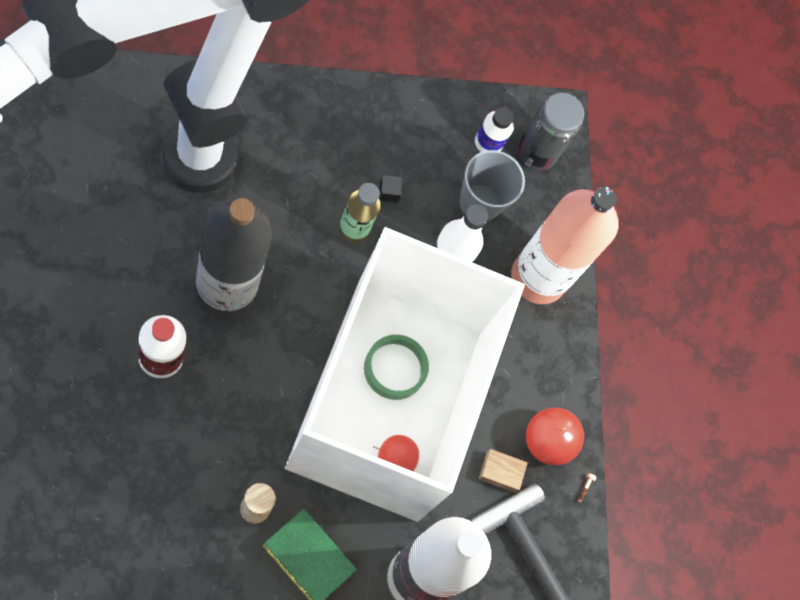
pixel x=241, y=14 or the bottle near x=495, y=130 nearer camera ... pixel x=241, y=14
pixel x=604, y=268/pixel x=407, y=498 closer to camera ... pixel x=407, y=498
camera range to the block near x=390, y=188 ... 2.08 meters
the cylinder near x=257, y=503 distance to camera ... 1.85 meters
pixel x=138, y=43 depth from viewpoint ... 2.96 meters
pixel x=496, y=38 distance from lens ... 3.12 meters
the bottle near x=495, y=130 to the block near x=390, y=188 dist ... 0.18 meters
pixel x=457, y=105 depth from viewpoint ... 2.18 meters
